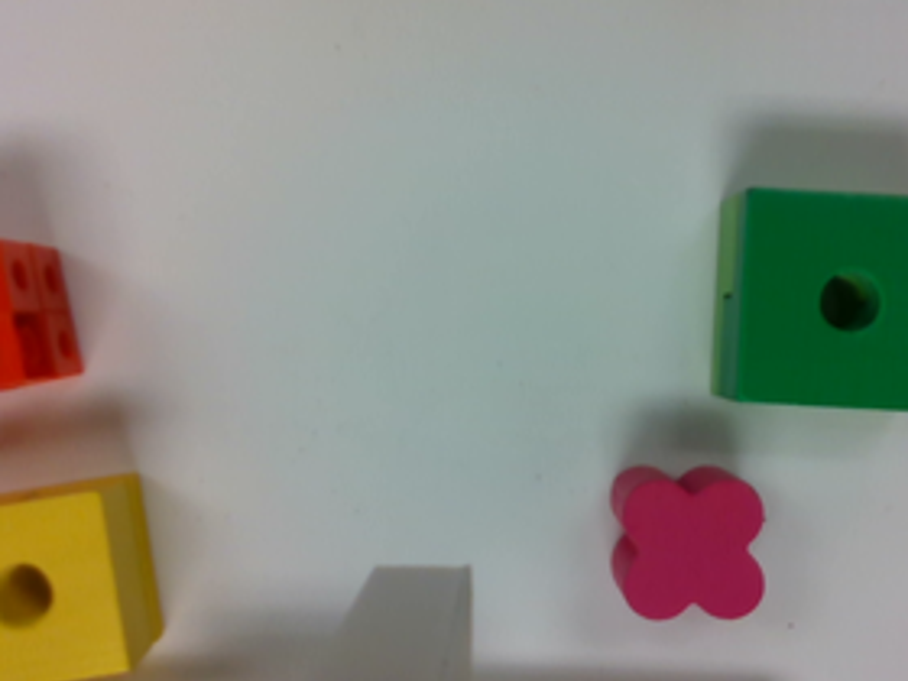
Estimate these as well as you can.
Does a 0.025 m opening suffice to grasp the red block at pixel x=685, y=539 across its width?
no
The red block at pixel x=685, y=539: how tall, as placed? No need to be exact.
approximately 0.03 m
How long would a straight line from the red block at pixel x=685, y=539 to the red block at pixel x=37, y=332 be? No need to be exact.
approximately 0.19 m
